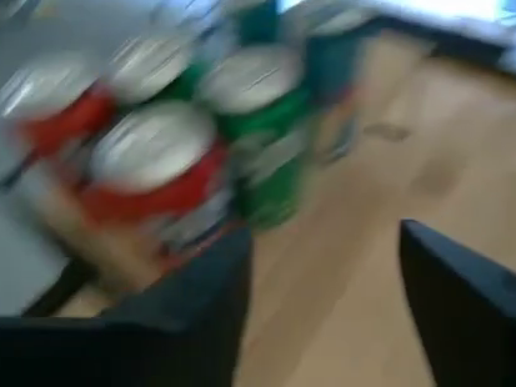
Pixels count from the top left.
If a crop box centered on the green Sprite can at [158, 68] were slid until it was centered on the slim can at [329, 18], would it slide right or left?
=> Right
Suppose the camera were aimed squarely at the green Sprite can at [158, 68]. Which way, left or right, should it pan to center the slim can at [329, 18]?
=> Right
